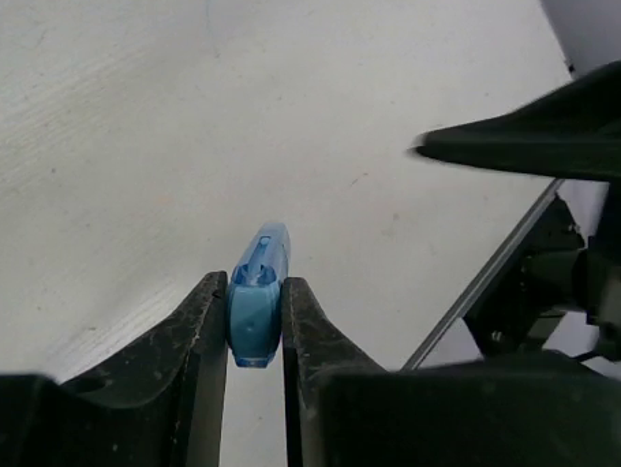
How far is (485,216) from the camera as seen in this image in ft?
1.779

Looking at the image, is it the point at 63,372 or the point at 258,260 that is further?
the point at 63,372

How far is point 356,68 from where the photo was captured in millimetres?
455

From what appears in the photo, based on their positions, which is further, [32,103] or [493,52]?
[493,52]

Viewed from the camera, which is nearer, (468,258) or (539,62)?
(468,258)

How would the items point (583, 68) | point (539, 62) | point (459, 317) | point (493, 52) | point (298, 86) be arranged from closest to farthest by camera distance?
point (298, 86)
point (459, 317)
point (493, 52)
point (539, 62)
point (583, 68)

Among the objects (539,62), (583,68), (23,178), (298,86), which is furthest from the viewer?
(583,68)

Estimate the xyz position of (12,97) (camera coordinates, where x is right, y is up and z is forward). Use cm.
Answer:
(-17.6, 8.0, 30.3)

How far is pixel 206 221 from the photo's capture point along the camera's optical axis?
0.372 meters

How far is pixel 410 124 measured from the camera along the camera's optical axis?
1.602 feet

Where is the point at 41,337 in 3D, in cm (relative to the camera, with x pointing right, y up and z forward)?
(-16.0, -6.2, 30.8)

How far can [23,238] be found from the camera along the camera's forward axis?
0.998ft

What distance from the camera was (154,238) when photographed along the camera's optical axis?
0.350 metres

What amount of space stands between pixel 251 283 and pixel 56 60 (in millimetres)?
262

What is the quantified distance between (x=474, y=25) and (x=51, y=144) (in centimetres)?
42.7

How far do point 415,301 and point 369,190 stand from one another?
0.357ft

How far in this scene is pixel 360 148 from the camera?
0.455m

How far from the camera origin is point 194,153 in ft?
1.209

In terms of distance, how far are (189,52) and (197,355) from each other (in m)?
0.324

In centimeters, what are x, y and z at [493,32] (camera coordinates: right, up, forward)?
(19.0, 20.9, 56.4)

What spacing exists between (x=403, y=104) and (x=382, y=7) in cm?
8.7

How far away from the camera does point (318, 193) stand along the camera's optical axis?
0.428 metres

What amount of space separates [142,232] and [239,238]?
7.2 centimetres
